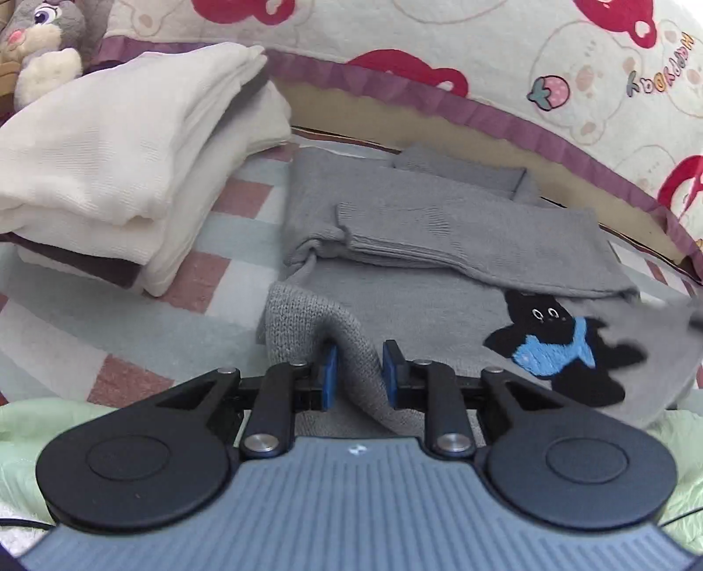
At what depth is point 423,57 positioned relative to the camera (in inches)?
15.45

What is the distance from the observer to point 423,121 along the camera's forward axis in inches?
18.32

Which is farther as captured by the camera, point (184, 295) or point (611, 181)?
point (611, 181)

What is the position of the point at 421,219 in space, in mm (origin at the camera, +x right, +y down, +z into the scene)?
(71, -65, 356)

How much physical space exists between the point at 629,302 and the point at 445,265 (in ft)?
1.091

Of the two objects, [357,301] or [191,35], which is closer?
[357,301]

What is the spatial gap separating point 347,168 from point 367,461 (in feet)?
1.232

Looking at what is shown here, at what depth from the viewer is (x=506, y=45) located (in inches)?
13.87

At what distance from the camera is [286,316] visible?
13.4cm

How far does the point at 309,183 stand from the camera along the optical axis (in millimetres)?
359

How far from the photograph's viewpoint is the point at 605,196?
47.6 cm

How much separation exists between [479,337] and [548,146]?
38.2 centimetres

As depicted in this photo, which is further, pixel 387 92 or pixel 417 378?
pixel 387 92

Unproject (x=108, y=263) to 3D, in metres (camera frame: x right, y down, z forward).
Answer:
(-0.182, -0.011, 0.191)

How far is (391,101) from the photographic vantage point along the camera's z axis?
1.476 feet

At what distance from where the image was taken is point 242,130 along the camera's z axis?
13.87 inches

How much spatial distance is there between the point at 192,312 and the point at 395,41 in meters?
0.436
